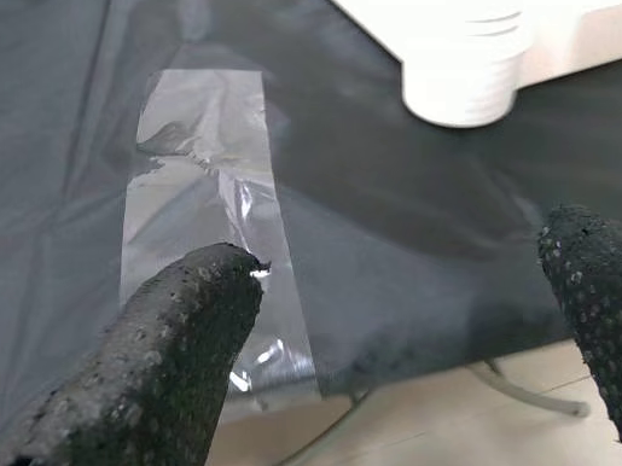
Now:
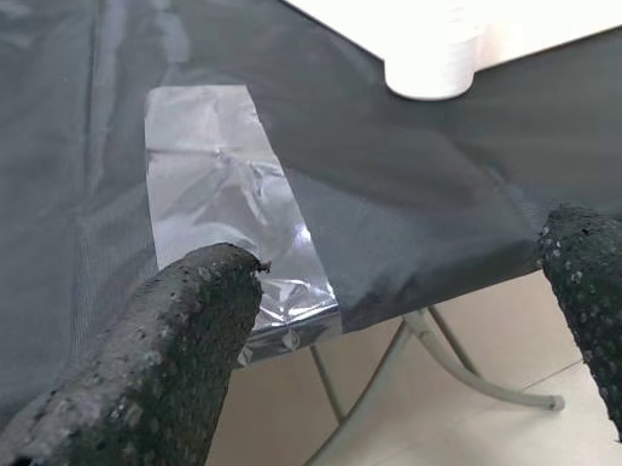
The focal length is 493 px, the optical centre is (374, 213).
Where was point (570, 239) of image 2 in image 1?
on the gripper
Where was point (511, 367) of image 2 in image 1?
[537, 367]
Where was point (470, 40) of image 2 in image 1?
moved
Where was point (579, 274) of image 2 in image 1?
on the gripper
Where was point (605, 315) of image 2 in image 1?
on the gripper
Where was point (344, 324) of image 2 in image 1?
moved
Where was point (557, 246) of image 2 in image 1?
on the gripper
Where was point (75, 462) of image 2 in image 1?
on the gripper
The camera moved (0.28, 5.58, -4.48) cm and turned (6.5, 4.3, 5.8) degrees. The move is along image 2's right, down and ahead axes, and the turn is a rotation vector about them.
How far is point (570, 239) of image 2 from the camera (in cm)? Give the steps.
Match in image 1: it moves with the camera, so can't triangulate
Depth by eye ≈ 9.0 cm
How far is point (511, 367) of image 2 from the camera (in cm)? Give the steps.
Match in image 1: (537, 367)
Lens distortion: small
Corrected for the turn = (537, 367) rotated by (-6.5, -4.3, -5.8) degrees = (520, 410)
Shift in y = 410 - 367 = 43 px
Pixels from centre = 410 - 213 = 197 px
Depth = (focal length × move down - pixels from centre × move ahead) / shift = (493 × 5.58 - 197 × (-4.48)) / 43 = (2750.94 - (-882.56)) / 43 = 3633.5 / 43 = 84.5 cm
